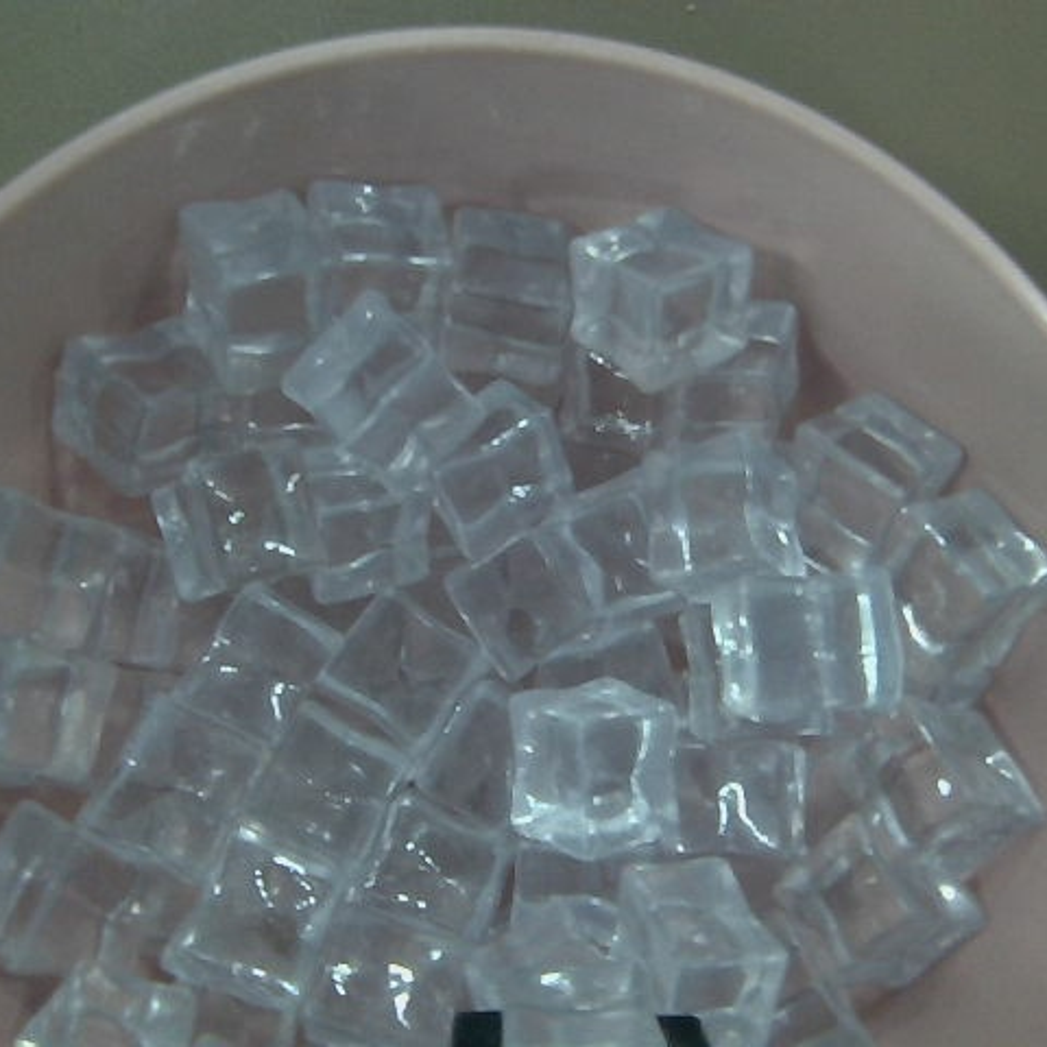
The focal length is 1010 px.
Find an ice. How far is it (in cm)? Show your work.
Pixel: (596, 742)
Endpoints: (592, 684), (596, 858)
Apparent size = √((596 - 592)² + (858 - 684)²) = 174 px
Physical size ≈ 2.9 cm
Depth = focal length × physical size / apparent size = 1010 × 2.9 / 174 = 16.8 cm
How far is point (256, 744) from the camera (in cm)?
17.8
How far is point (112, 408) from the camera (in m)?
0.169
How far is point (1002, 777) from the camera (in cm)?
16.7
